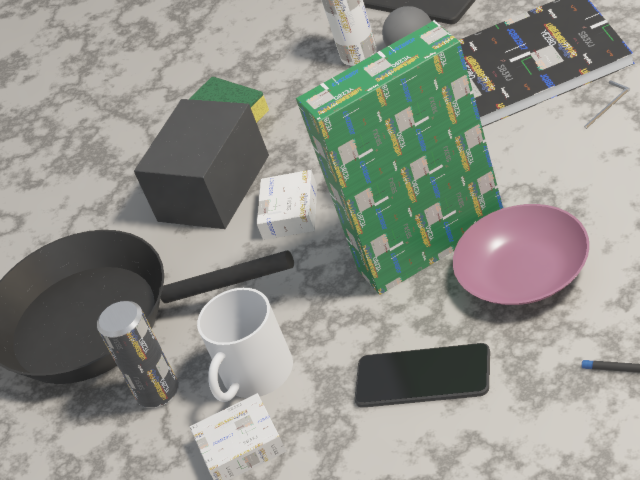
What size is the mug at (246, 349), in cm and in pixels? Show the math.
True size ≈ 12.0 cm
Opposite edges: (234, 289), (255, 393)
Apparent size = √((255 - 234)² + (393 - 289)²) = 106 px
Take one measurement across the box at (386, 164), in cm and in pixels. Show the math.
True size ≈ 18.7 cm
Opposite edges: (327, 186), (482, 130)
Apparent size = √((482 - 327)² + (186 - 130)²) = 165 px
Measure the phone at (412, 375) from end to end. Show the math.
True size ≈ 15.0 cm
Opposite edges: (356, 381), (489, 368)
Apparent size = √((489 - 356)² + (381 - 368)²) = 134 px
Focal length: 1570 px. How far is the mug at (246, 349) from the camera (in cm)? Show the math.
Distance from the camera = focal length · true size / apparent size = 1570 · 12.0 / 106 = 177.7 cm
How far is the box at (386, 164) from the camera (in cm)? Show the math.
Distance from the camera = focal length · true size / apparent size = 1570 · 18.7 / 165 = 177.9 cm
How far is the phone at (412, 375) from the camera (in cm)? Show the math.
Distance from the camera = focal length · true size / apparent size = 1570 · 15.0 / 134 = 175.7 cm
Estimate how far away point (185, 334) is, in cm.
189.2
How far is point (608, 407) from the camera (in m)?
1.646
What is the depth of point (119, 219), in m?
2.079
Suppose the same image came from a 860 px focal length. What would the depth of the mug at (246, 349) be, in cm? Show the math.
Distance from the camera = focal length · true size / apparent size = 860 · 12.0 / 106 = 97.4 cm
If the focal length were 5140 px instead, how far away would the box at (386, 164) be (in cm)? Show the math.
Distance from the camera = focal length · true size / apparent size = 5140 · 18.7 / 165 = 582.5 cm
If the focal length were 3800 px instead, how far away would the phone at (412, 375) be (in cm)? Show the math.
Distance from the camera = focal length · true size / apparent size = 3800 · 15.0 / 134 = 425.4 cm
